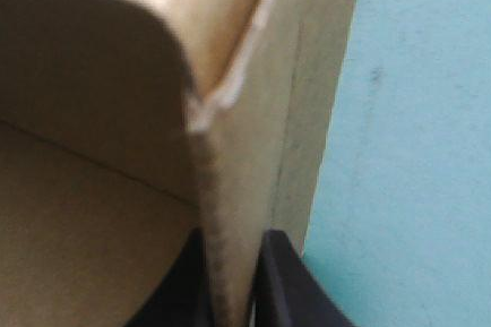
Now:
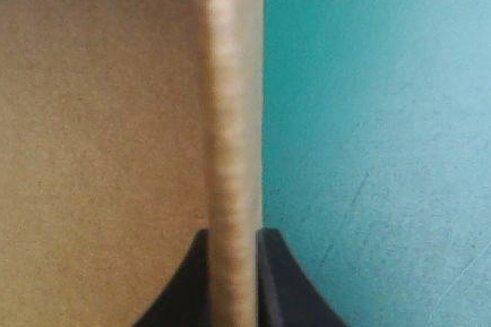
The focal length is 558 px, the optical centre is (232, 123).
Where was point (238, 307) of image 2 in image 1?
moved
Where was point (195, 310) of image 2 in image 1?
on the gripper
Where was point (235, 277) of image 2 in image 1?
moved
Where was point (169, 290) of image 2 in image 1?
on the gripper
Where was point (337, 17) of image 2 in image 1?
out of view
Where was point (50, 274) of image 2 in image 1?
out of view
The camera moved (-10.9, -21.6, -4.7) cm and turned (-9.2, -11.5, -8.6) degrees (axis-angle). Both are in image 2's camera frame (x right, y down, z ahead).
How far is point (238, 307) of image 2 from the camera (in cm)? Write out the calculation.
Same point in image 1: it moved, so can't triangulate
Depth ≈ 8.4 cm
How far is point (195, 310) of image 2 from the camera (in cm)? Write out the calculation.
Same point in image 1: it moves with the camera, so can't triangulate
Depth ≈ 8.6 cm
